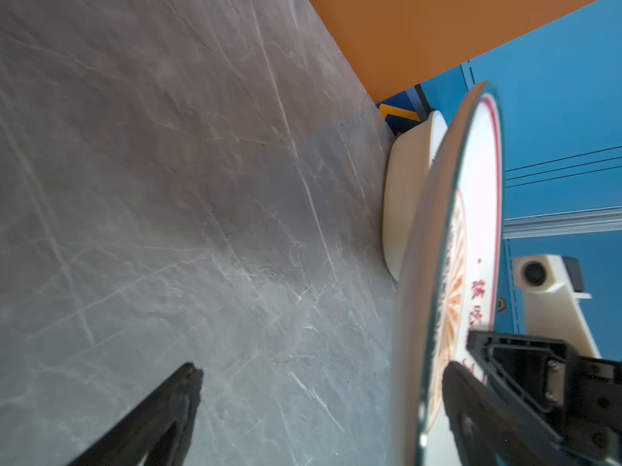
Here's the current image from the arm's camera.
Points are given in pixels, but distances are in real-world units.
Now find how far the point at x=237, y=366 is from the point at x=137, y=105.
19.5 cm
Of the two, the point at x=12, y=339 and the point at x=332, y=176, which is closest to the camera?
The point at x=12, y=339
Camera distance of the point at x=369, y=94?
46.3 cm
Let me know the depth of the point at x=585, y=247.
67.6 cm
